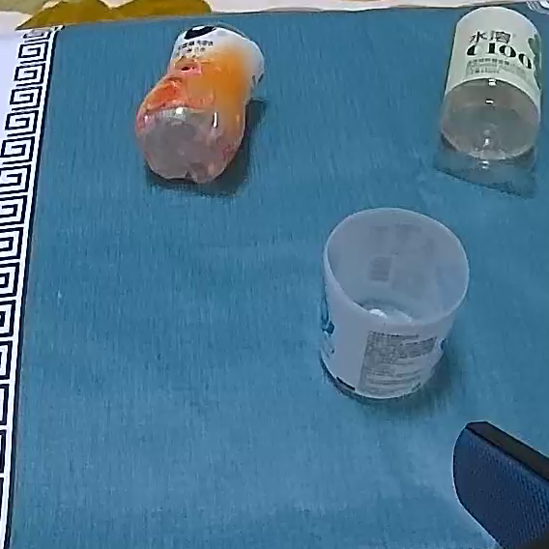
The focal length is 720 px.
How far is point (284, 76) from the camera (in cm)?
48.2
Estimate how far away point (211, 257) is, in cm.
39.7
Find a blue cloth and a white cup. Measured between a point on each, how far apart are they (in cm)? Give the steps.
Blue cloth: at (185, 435), depth ≈ 33.8 cm
White cup: at (393, 270), depth ≈ 31.7 cm
Offset across the image ≈ 12.3 cm
Depth offset = 33.8 − 31.7 = 2.1 cm
Straight-line distance = √(offset across the image² + depth offset²) = √(12.3² + 2.1²) = 12.5 cm
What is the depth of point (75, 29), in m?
0.526
